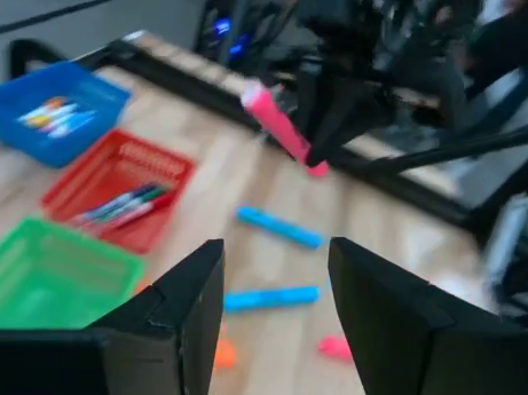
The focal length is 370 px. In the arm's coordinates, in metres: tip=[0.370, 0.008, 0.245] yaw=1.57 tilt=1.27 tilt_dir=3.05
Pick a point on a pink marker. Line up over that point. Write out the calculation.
Pink marker: at (258, 101)
Spot straight below the gripper: below the picture
Offset right in the picture: about 0.000 m
Offset up in the picture: about 0.135 m
Picture right, in the arm's axes = (cos(yaw), sin(yaw)) = (cos(1.57), sin(1.57)) = (0.001, 1.000)
Picture up, in the arm's axes = (-sin(yaw), cos(yaw)) = (-1.000, 0.001)
Move = offset right * picture right + offset up * picture up = 0.000 * (0.001, 1.000) + 0.135 * (-1.000, 0.001) = (-0.135, 0.000) m
New position = tip + move = (0.370, 0.008) + (-0.135, 0.000) = (0.235, 0.008) m
Length of the move = sqrt((-0.135)^2 + 0.000^2) = 0.135 m
Lined up before moving (within 0.02 m)? 0.135 >= 0.02, so no
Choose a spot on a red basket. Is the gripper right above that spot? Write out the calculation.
Red basket: at (125, 162)
Spot straight below the gripper: below the picture
Offset right in the picture: about -0.106 m
Offset up in the picture: about 0.317 m
Picture right, in the arm's axes = (cos(yaw), sin(yaw)) = (cos(1.57), sin(1.57)) = (0.001, 1.000)
Picture up, in the arm's axes = (-sin(yaw), cos(yaw)) = (-1.000, 0.001)
Move = offset right * picture right + offset up * picture up = -0.106 * (0.001, 1.000) + 0.317 * (-1.000, 0.001) = (-0.317, -0.106) m
New position = tip + move = (0.370, 0.008) + (-0.317, -0.106) = (0.053, -0.098) m
Length of the move = sqrt((-0.317)^2 + (-0.106)^2) = 0.334 m
Lined up (within 0.02 m)? 0.334 >= 0.02, so no
